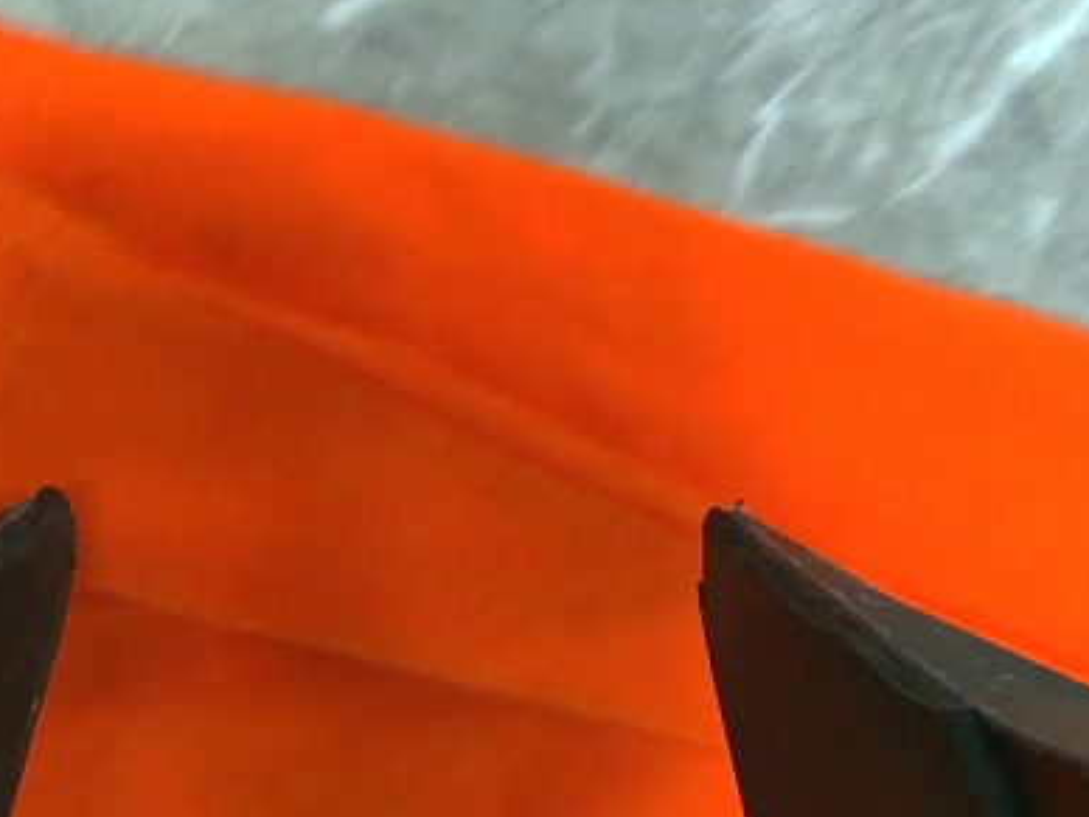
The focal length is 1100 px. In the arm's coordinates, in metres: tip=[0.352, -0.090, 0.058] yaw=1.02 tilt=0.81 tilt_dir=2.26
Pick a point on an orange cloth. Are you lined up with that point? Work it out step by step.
Orange cloth: pixel (394, 402)
Going straight down, the gripper lands at: (322, 479)
Error right in the image ≈ 0.012 m
Error up in the image ≈ 0.012 m
Image right, in the arm's axes = (cos(yaw), sin(yaw)) = (cos(1.02), sin(1.02)) = (0.523, 0.852)
Image up, in the arm's axes = (-sin(yaw), cos(yaw)) = (-0.852, 0.523)
Move = error right × image right + error up × image up = 0.012 × (0.523, 0.852) + 0.012 × (-0.852, 0.523) = (-0.004, 0.017) m
Goal = tip + move = (0.352, -0.090) + (-0.004, 0.017) = (0.348, -0.073) m
Distance to move = √((-0.004)² + 0.017²) = 0.017 m
Lined up (within 0.02 m)? 0.017 < 0.02, so yes
